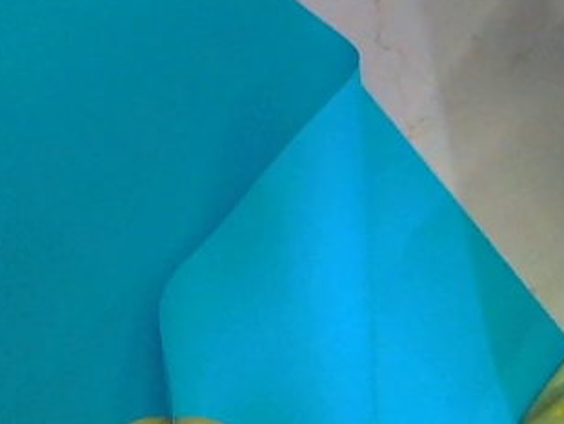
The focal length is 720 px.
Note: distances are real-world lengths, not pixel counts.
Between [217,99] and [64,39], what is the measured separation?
0.026 meters

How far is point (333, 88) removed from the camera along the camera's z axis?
0.410 ft

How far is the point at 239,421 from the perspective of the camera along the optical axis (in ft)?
0.341

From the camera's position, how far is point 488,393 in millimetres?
127

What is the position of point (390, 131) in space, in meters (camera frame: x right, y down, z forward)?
(0.018, -0.014, 0.128)

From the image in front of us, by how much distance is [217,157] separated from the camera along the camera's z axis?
0.368 ft

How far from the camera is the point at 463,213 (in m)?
0.132

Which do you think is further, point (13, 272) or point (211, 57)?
point (211, 57)

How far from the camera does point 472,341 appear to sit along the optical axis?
5.01 inches

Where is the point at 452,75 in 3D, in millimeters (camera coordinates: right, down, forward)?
(31, -25, 138)

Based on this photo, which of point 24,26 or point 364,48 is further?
point 364,48

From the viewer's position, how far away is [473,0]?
14.4 cm

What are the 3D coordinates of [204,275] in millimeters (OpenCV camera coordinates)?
(-12, 9, 106)

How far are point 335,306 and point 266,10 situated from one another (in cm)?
5.1

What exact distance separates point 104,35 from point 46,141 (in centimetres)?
2.0

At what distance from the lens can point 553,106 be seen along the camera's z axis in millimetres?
148

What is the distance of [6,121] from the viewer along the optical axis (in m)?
0.098

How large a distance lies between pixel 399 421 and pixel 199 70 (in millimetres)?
64

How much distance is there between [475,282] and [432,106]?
3.2 centimetres

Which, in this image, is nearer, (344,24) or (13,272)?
(13,272)

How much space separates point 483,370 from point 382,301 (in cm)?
2.2
